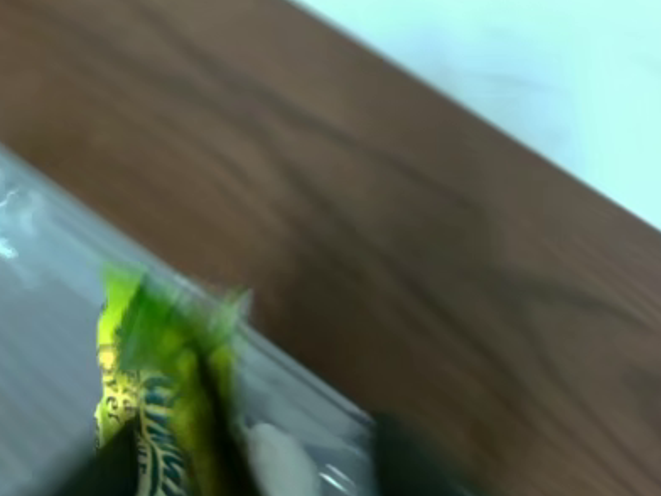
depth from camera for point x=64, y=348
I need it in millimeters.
256 mm, roughly.
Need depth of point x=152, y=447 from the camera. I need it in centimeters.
I'd estimate 8.3 cm.
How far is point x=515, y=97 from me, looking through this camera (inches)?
Its depth is about 14.5 in.
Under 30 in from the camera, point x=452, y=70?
yes
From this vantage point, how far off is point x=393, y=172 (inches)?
Approximately 13.8 in.
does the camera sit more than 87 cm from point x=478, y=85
no
